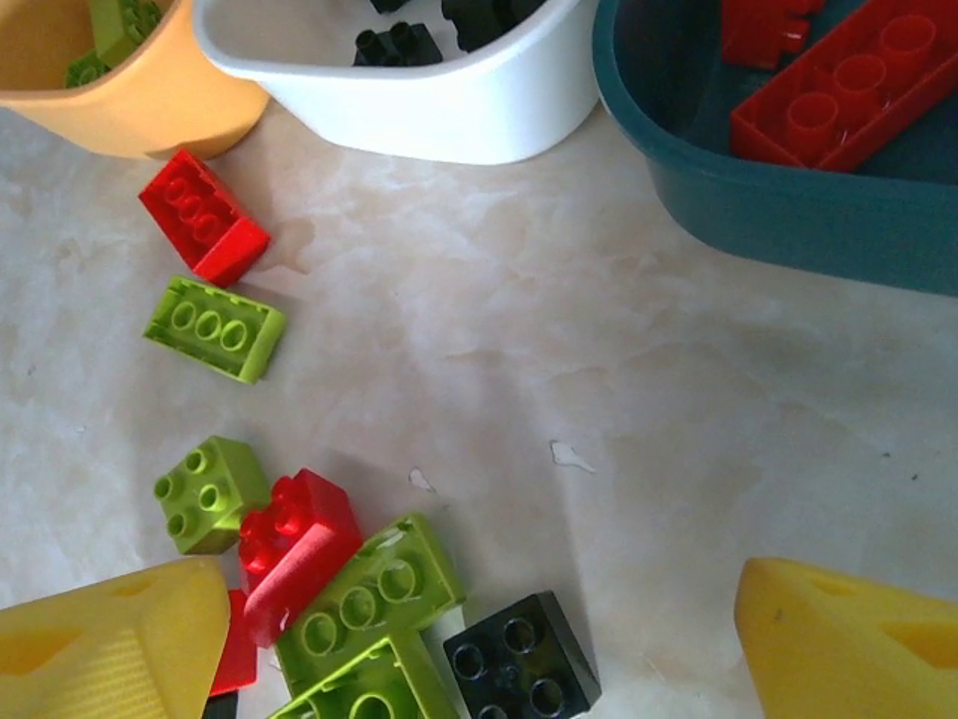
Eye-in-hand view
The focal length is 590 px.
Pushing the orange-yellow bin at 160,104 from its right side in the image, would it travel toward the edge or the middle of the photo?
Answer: the edge
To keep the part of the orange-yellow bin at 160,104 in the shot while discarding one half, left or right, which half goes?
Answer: right
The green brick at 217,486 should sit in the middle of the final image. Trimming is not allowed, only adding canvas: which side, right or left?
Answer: left
